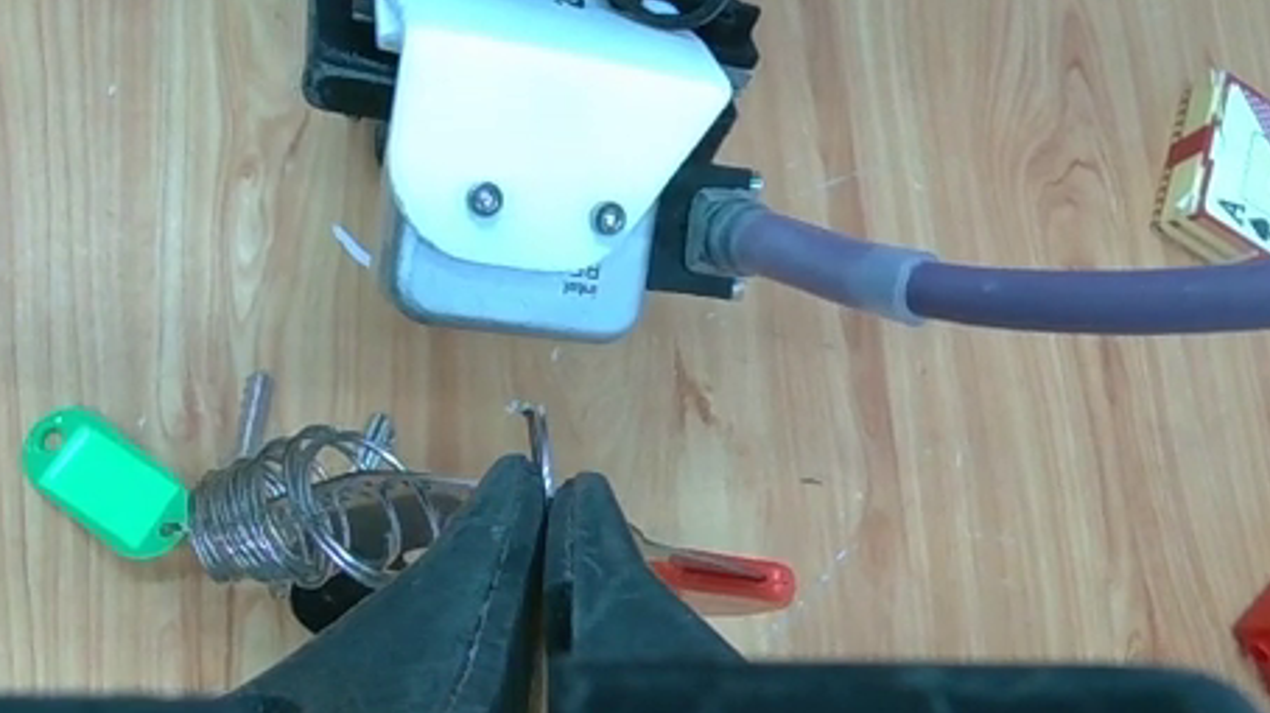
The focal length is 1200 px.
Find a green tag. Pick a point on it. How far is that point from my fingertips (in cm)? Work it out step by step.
Where the fingertips would meet: pixel (549, 493), depth ≈ 14.9 cm
Green tag: pixel (104, 476), depth ≈ 29.1 cm
Ahead = object depth - fingertip depth = 29.1 - 14.9 = 14.2 cm
Right of the fingertips ≈ -11.4 cm
Down from the fingertips ≈ 1.3 cm
Distance = sqrt(ahead^2 + right^2 + down^2) = sqrt(14.2^2 + (-11.4)^2 + 1.3^2) = 18.3 cm
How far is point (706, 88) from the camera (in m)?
0.188
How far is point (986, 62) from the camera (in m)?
0.435
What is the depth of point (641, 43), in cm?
19.9
